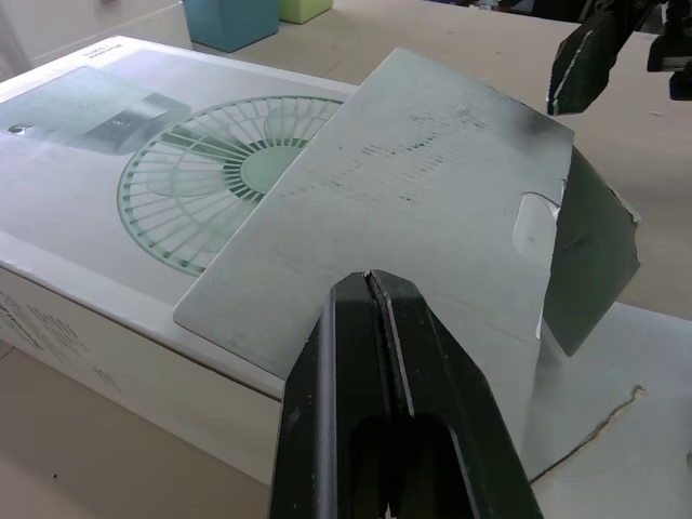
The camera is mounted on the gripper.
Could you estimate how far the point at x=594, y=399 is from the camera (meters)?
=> 0.182
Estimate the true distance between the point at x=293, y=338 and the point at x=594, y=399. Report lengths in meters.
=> 0.152
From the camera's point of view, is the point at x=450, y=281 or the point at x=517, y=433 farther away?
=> point at x=450, y=281
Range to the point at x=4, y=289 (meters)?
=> 0.130
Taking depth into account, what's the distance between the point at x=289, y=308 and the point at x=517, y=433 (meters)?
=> 0.056
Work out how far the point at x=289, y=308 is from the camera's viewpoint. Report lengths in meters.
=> 0.101
